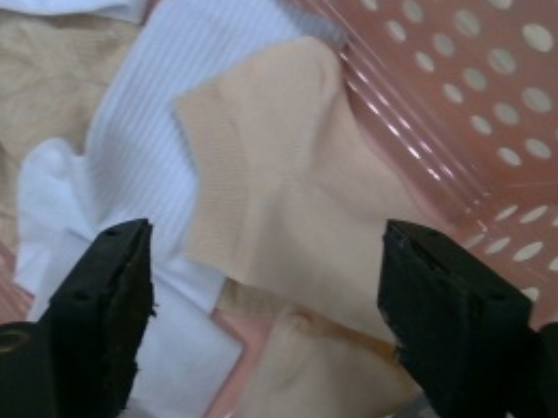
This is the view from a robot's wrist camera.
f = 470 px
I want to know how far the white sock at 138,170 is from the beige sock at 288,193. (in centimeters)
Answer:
The vector from the white sock at 138,170 to the beige sock at 288,193 has a length of 5.7 centimeters.
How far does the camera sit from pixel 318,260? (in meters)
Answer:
The range from the camera to pixel 318,260 is 0.143 meters.
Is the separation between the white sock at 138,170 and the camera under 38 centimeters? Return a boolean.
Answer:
True
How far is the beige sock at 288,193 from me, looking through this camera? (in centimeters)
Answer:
The beige sock at 288,193 has a depth from the camera of 15.4 centimeters.
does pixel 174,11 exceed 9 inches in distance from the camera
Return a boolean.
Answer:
False
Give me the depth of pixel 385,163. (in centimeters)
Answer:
The distance from the camera to pixel 385,163 is 19.3 centimeters.
